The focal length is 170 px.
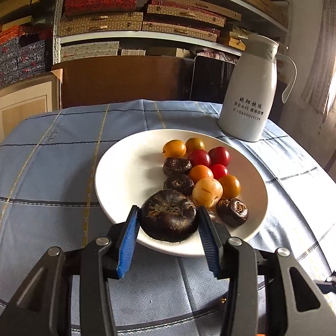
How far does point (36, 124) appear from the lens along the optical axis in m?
0.37

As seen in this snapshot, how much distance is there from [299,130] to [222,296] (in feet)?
5.30

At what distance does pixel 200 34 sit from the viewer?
85.8cm

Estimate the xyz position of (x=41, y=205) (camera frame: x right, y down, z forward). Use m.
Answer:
(-0.187, 0.055, 0.191)

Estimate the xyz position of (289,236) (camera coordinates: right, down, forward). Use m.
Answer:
(0.193, 0.109, 0.196)

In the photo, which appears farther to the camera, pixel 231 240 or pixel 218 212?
pixel 218 212

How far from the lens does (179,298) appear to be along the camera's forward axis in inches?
5.25

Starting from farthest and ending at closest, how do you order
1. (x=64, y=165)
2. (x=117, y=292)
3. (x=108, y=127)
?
1. (x=108, y=127)
2. (x=64, y=165)
3. (x=117, y=292)

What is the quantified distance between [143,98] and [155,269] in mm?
1075

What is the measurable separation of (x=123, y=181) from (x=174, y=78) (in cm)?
101.2

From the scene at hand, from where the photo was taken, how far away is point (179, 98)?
1116 millimetres

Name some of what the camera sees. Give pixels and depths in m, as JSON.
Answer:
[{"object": "large dark chestnut", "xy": [169, 216], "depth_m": 0.104}, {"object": "blue checked cloth", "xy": [43, 164], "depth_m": 0.255}, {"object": "white plate", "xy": [127, 175], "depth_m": 0.251}, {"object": "white jug", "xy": [249, 96], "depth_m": 0.354}]

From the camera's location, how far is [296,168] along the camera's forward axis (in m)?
0.35

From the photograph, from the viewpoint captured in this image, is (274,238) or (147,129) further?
(147,129)

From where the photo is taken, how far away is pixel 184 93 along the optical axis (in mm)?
1106

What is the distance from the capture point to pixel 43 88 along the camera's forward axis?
0.74 m

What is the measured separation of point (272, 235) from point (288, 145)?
37.4 cm

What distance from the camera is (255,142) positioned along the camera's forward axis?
0.43m
